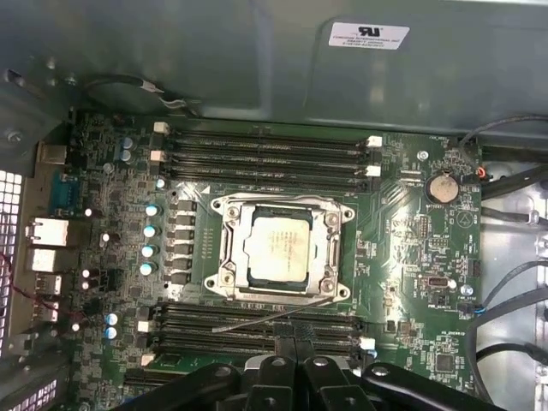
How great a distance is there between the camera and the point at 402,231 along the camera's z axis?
0.805 ft

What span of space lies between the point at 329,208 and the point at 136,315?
0.16 m

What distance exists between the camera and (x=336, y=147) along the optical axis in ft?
0.81

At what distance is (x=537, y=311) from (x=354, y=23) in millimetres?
255

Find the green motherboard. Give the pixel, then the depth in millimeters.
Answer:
(411, 241), 245 millimeters

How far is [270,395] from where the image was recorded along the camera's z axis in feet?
0.30

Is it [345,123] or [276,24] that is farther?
[345,123]

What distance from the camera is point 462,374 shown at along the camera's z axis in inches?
9.37

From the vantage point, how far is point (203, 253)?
245mm

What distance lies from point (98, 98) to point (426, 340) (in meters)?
0.28

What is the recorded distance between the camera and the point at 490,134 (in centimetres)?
24.3

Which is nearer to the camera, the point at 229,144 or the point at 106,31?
the point at 106,31

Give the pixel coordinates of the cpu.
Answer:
(276,247)

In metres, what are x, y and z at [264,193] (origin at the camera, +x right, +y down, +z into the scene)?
(-0.007, -0.012, 0.247)

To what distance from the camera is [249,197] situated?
24.6 cm

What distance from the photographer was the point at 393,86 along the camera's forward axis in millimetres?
184

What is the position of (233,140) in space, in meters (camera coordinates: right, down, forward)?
(-0.030, -0.051, 0.249)

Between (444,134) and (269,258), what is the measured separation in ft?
0.52

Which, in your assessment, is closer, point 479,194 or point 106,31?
point 106,31
